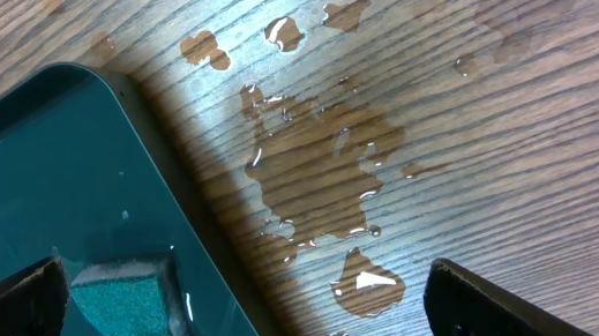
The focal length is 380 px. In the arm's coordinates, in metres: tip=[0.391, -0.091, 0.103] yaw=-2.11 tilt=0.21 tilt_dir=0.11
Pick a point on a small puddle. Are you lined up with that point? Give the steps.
Small puddle: pixel (323, 165)
Spot straight below the gripper: (272, 153)
Offset right in the picture ≈ 0.028 m
Offset up in the picture ≈ -0.006 m
Picture right, in the arm's axes = (cos(yaw), sin(yaw)) = (cos(-2.11), sin(-2.11)) = (-0.513, -0.858)
Picture up, in the arm's axes = (-sin(yaw), cos(yaw)) = (0.858, -0.513)
Move = offset right * picture right + offset up * picture up = 0.028 * (-0.513, -0.858) + (-0.006) * (0.858, -0.513) = (-0.020, -0.021) m
Target = tip + move = (0.391, -0.091) + (-0.020, -0.021) = (0.371, -0.112) m
Length of the move = sqrt((-0.020)^2 + (-0.021)^2) = 0.029 m
Lined up (within 0.02 m)? 0.029 >= 0.02, so no
